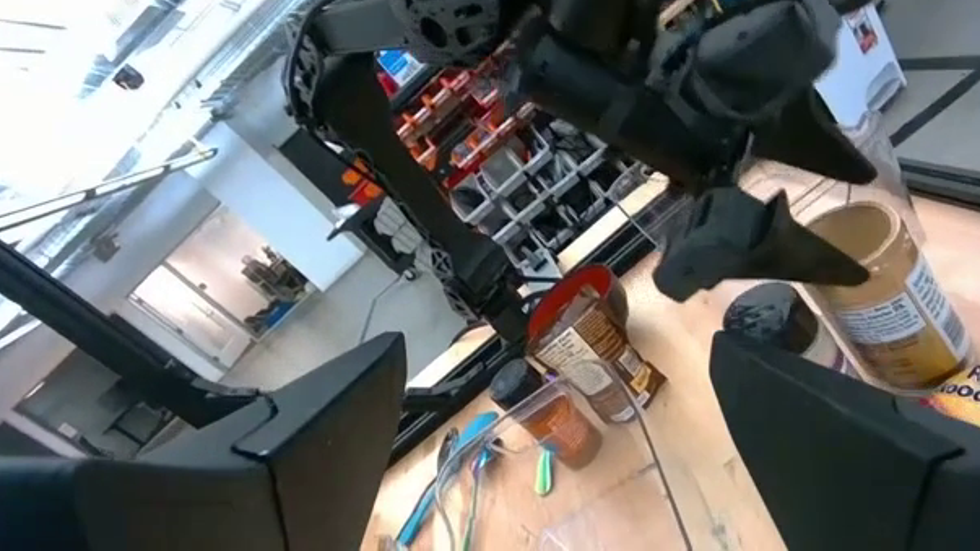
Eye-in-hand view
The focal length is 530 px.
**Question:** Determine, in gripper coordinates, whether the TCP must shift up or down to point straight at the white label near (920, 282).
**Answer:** down

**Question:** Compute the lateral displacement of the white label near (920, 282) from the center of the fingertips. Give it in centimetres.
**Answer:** 20.6 right

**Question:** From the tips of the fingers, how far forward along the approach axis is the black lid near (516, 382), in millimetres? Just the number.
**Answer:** 278

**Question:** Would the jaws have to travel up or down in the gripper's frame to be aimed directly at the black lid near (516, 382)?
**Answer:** down

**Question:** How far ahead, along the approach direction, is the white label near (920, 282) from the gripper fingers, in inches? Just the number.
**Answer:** 6.1

